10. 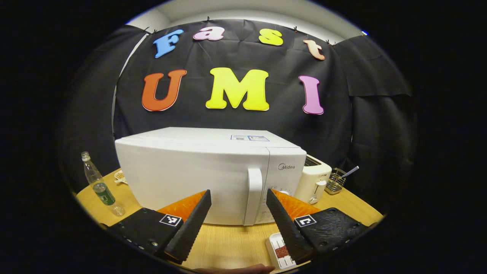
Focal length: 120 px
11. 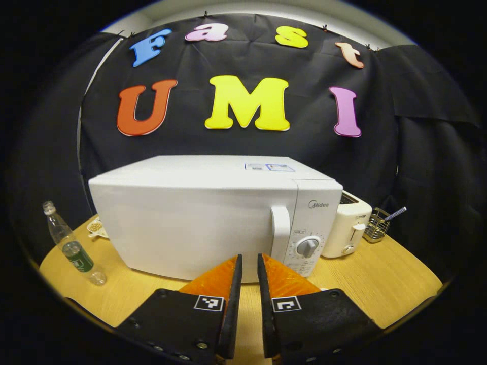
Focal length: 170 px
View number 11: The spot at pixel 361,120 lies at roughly 605 mm from the camera.
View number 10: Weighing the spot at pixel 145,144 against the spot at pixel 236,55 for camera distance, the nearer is the spot at pixel 145,144.
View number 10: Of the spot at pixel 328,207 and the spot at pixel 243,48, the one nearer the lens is the spot at pixel 328,207.
